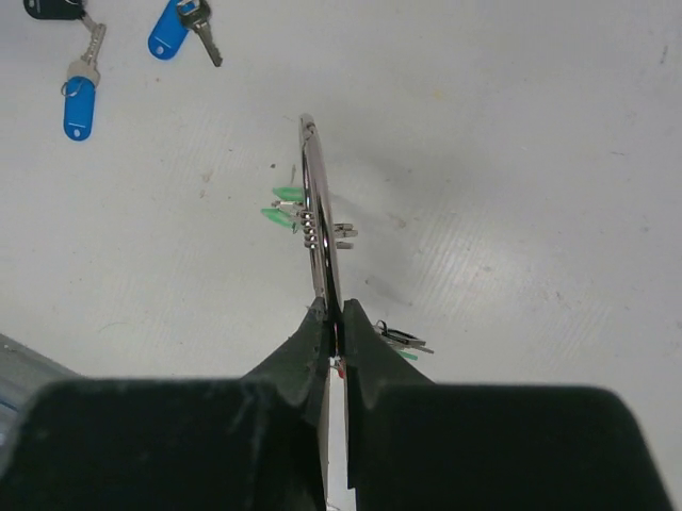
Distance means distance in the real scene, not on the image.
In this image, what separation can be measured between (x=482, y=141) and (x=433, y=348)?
159 millimetres

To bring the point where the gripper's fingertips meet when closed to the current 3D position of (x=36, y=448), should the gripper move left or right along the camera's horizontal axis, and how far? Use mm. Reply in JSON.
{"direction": "left", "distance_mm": 22}

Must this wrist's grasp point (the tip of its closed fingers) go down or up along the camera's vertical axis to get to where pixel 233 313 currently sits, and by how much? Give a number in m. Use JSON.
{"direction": "down", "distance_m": 0.027}

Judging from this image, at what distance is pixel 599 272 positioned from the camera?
0.984 feet

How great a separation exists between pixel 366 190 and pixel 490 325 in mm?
139

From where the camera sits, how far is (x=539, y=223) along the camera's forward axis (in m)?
0.300

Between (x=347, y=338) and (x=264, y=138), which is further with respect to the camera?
(x=264, y=138)

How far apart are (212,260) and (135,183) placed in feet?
0.284

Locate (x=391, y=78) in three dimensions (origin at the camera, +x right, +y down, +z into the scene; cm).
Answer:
(3.5, -13.0, 29.7)

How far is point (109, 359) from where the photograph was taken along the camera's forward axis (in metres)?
0.351

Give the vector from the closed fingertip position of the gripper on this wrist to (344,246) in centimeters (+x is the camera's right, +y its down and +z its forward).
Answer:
(0.3, -2.7, 15.8)

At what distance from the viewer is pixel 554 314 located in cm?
30.7

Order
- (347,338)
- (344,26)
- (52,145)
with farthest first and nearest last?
(52,145), (344,26), (347,338)

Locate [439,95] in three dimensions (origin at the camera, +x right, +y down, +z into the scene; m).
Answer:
(0.069, -0.117, 0.295)

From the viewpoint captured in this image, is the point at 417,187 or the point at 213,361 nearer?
the point at 417,187

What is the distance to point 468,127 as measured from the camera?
0.296m

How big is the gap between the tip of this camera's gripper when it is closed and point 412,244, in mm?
173

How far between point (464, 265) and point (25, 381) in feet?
1.279

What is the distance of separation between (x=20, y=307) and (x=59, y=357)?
54 mm

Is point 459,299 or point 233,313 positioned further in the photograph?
point 233,313

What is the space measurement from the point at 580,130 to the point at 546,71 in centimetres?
4.7

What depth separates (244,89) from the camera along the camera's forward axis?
30.9 cm

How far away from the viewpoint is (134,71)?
31.6 cm

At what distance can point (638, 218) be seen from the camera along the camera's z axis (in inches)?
11.50

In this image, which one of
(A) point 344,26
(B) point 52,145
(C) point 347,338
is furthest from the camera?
(B) point 52,145

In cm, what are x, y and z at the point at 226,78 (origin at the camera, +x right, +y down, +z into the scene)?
(-8.7, -13.5, 31.0)

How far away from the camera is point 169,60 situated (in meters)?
0.312
